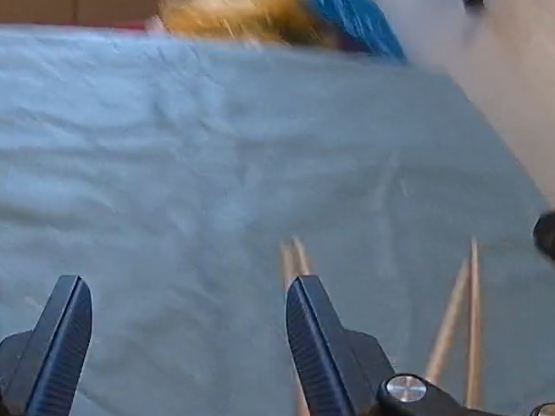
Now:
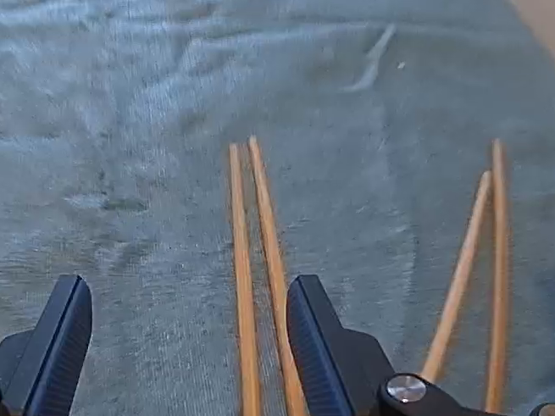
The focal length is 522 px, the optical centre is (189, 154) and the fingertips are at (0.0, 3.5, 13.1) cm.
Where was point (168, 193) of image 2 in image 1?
[243, 278]
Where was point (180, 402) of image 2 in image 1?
out of view
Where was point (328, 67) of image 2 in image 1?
[351, 188]
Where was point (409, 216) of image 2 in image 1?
[408, 295]
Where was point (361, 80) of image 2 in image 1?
[375, 198]
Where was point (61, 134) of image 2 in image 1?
[164, 234]
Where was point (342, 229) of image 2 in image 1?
[361, 302]
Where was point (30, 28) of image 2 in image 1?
[131, 154]
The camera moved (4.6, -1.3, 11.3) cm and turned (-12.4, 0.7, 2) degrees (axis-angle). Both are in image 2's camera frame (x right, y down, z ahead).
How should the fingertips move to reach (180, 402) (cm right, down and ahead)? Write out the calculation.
In image 1: out of view, so can't triangulate
Estimated depth ≈ 19.2 cm
Right of the camera ≈ -0.4 cm
Down from the camera ≈ 10.0 cm
Offset = (right, down, depth) - fingertips = (-0.4, 10.0, 19.2) - (0.0, 3.5, 13.1) = (-0.4, 6.5, 6.1) cm
Is that point where the fingertips would close? no
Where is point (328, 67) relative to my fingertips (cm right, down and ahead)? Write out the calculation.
In image 1: (351, 188)
Lens distortion: too large to triangulate
Estimated depth ≈ 33.4 cm
Right of the camera ≈ 9.2 cm
Down from the camera ≈ -5.8 cm
Offset = (right, down, depth) - fingertips = (9.2, -5.8, 33.4) - (0.0, 3.5, 13.1) = (9.2, -9.3, 20.3) cm
Is that point where the fingertips would close? no
